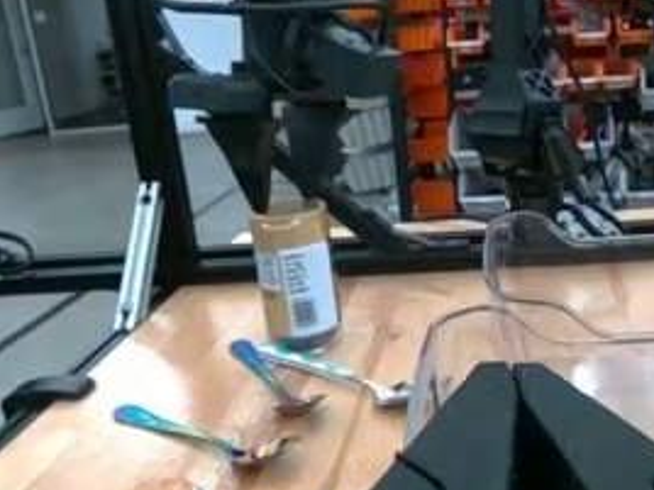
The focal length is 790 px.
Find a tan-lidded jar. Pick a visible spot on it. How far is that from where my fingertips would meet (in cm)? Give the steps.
Where the fingertips would meet: pixel (508, 392), depth ≈ 10.9 cm
Tan-lidded jar: pixel (298, 298), depth ≈ 60.1 cm
Forward = object depth - fingertip depth = 60.1 - 10.9 = 49.2 cm
Right of the fingertips ≈ -11.2 cm
Down from the fingertips ≈ 1.2 cm
Straight-line distance = √(forward² + right² + down²) = √(49.2² + (-11.2)² + 1.2²) = 50.5 cm
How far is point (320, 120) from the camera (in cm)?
60.1
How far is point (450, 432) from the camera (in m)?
0.08
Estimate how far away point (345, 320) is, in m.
0.67
